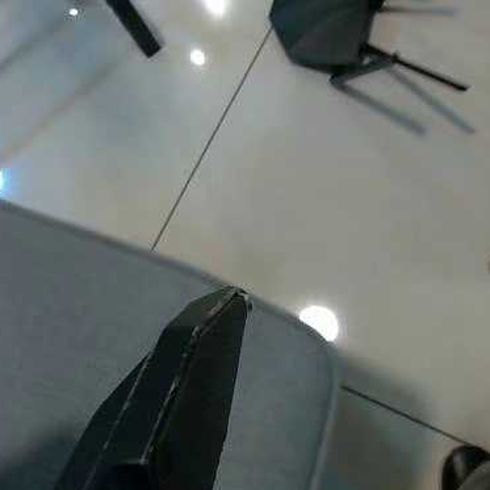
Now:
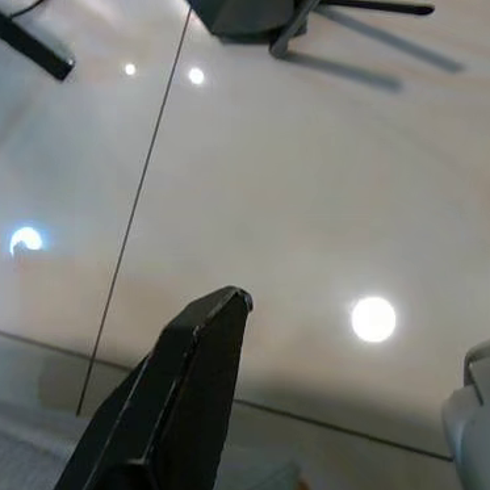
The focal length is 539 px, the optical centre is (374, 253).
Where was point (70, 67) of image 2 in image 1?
[158, 48]
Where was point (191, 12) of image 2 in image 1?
[271, 31]
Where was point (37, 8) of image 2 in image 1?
out of view
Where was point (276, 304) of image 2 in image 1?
[297, 276]
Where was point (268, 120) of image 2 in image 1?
[318, 133]
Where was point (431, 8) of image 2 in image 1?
[466, 87]
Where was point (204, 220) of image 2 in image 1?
[251, 198]
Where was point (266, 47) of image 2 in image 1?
[327, 77]
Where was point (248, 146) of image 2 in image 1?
[298, 150]
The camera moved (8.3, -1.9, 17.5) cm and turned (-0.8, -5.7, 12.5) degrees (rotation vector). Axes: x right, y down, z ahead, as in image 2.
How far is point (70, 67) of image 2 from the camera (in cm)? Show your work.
Match in image 1: (158, 48)
Lens distortion: small
With the camera's turn undone = (158, 48) rotated by (0.8, 5.7, -12.5) degrees = (179, 92)
Parallax in x = 179 - 70 = 109 px
Pixels from centre = 179 - 374 = -195 px
Depth = (focal length * move right - pixels from centre * move ahead) / parallax = (539 * 8.3 - (-195) * 17.5) / 109 = (4473.7 - (-3412.5)) / 109 = 7886.2 / 109 = 72.4 cm
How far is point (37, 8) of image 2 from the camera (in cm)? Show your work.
Match in image 1: out of view, so can't triangulate
Depth: about 73.6 cm
